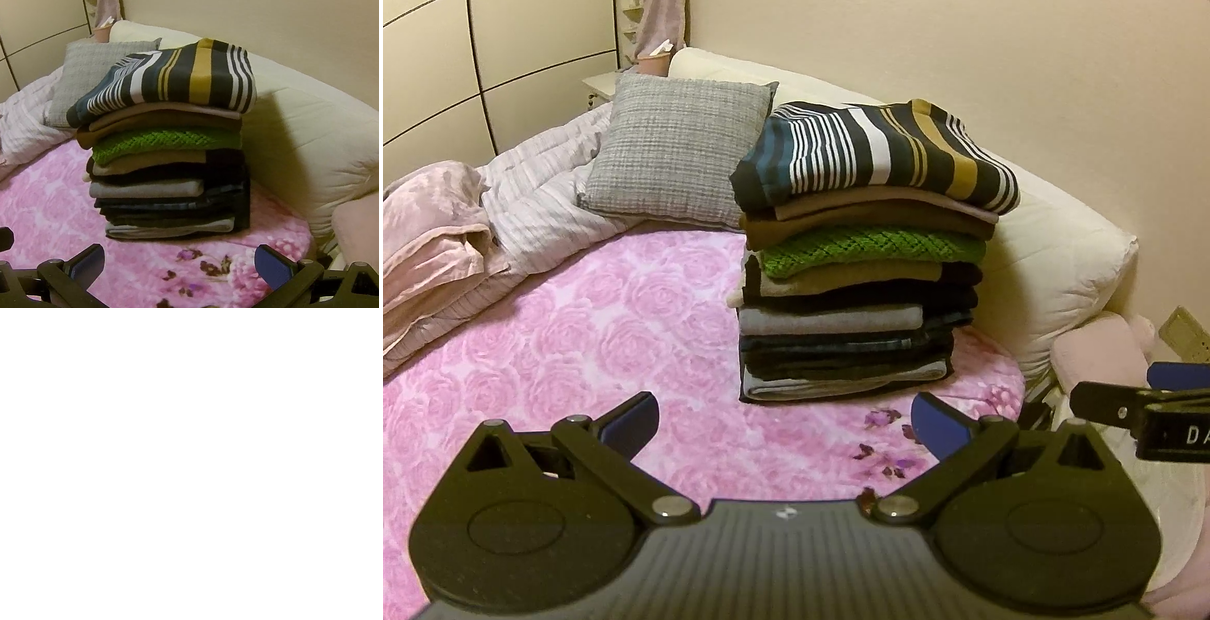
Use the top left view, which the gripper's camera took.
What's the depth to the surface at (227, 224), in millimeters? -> It's roughly 487 mm from the lens.
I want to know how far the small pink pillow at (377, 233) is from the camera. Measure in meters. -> Around 0.445 m.
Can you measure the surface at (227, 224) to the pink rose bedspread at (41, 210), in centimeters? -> Looks like 54.9 cm.
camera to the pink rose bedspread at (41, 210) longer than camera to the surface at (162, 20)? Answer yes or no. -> No.
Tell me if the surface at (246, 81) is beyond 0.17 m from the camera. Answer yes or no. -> Yes.
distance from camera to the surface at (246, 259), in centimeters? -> Roughly 49.3 cm.
